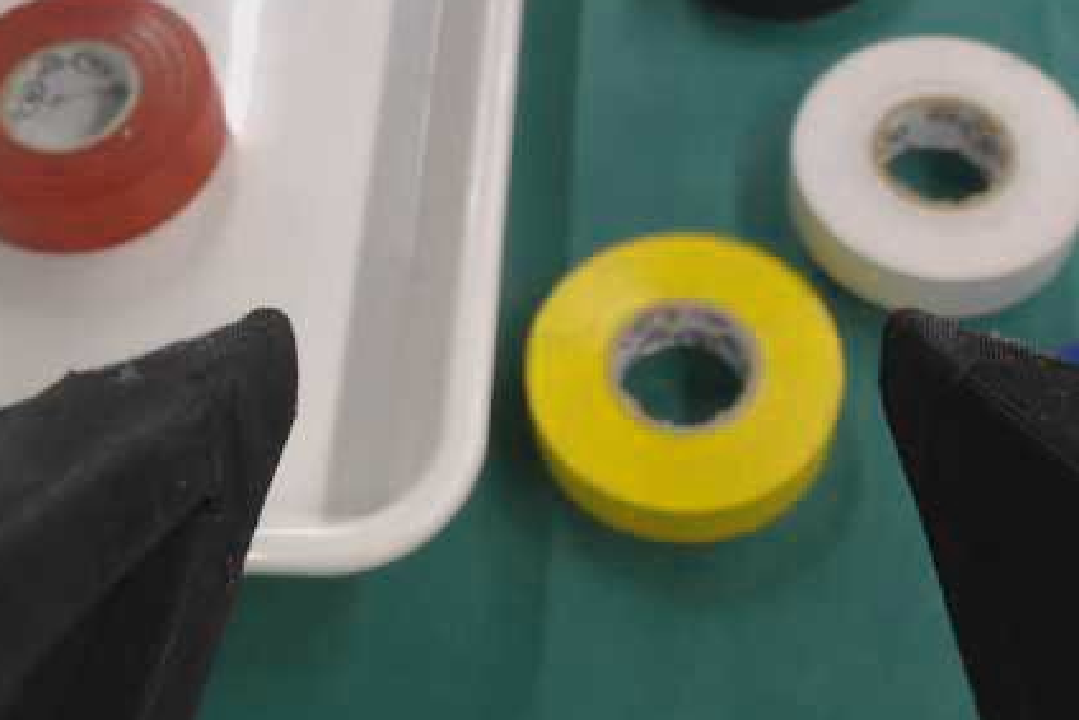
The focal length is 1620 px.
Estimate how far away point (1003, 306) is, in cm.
40.6
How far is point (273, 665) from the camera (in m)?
0.366
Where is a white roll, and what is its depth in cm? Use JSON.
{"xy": [981, 253], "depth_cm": 39.5}
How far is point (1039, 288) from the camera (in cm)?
41.0
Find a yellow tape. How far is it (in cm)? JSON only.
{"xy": [652, 477], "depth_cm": 36.7}
